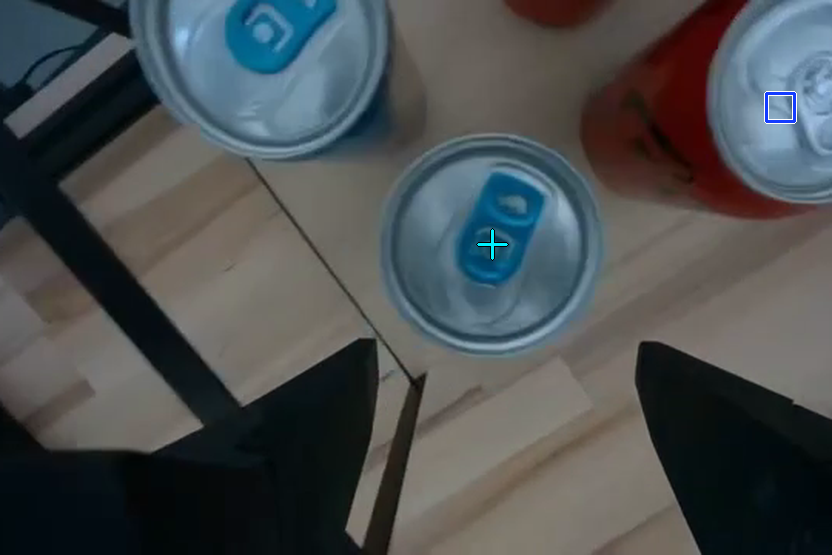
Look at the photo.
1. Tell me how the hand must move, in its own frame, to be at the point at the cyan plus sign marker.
0.006 m to the left, then 0.025 m up, then 0.012 m forward.
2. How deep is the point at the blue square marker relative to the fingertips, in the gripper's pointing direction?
0.027 m.
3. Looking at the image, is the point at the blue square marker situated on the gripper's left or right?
Right.
